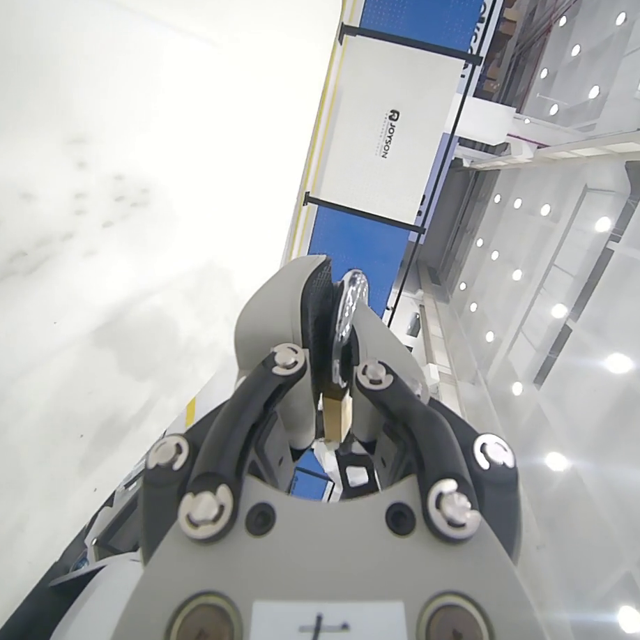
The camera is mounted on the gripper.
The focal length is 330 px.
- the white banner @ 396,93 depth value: 9.8 feet
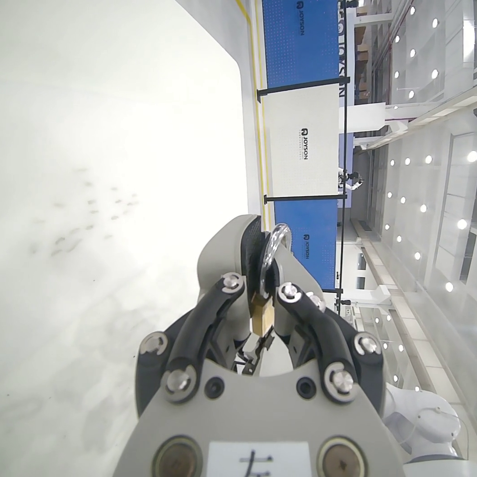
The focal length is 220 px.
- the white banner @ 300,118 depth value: 10.0 feet
